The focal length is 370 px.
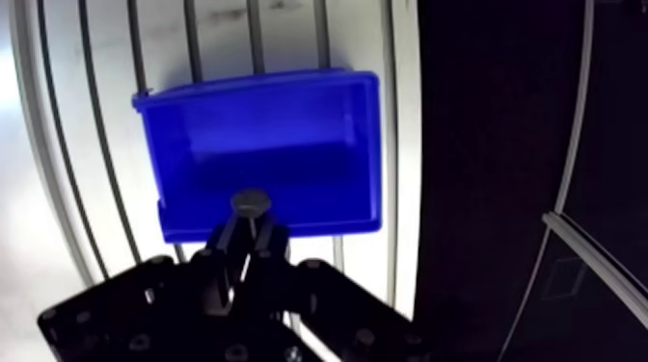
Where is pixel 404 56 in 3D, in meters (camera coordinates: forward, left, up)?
(0.267, -0.065, 0.104)

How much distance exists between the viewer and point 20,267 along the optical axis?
32.8cm

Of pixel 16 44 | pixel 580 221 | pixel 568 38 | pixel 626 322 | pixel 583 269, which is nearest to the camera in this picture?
pixel 16 44

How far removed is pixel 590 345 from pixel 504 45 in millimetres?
2074

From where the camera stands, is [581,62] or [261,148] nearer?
[261,148]

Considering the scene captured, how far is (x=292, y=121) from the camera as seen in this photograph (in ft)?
0.930

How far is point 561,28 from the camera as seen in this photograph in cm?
107.5

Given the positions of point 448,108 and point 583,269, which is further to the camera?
point 583,269

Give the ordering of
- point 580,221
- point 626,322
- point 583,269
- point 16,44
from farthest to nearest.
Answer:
point 626,322, point 583,269, point 580,221, point 16,44

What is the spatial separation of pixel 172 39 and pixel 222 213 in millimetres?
143

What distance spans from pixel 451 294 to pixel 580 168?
80.0cm

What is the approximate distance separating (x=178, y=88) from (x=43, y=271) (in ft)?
0.913

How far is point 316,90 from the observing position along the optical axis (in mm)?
274

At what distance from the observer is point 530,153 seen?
1.286 meters

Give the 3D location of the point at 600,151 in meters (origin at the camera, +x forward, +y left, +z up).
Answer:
(1.247, -1.203, 0.170)

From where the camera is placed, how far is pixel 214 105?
27.5 centimetres

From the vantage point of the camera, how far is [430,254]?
4.734ft

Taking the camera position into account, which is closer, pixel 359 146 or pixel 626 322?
pixel 359 146

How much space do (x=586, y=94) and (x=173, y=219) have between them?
152.3cm

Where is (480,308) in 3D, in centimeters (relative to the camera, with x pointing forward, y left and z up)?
(159.7, -77.2, -56.7)

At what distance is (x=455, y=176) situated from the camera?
131.4 cm

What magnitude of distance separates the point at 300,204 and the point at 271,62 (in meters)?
0.110

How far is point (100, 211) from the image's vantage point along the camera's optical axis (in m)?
0.313
